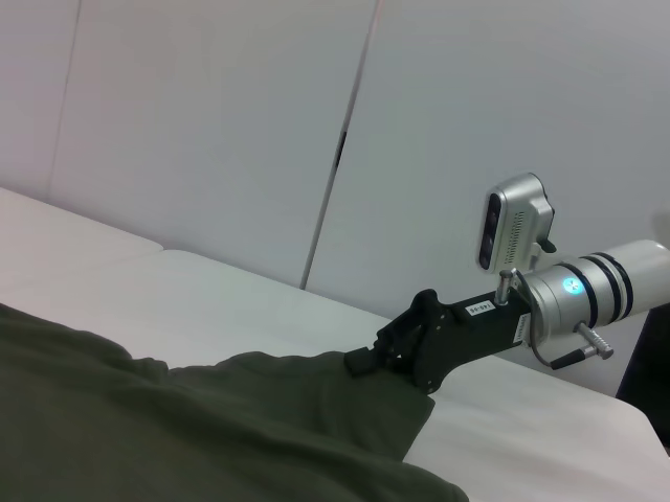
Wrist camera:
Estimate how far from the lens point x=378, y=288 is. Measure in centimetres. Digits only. 80
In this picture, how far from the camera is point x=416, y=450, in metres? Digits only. 0.48
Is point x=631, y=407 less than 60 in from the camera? yes
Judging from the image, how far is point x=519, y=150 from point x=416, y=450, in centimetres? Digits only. 40
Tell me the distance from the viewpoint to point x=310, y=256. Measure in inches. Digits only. 32
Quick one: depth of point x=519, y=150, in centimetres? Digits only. 73
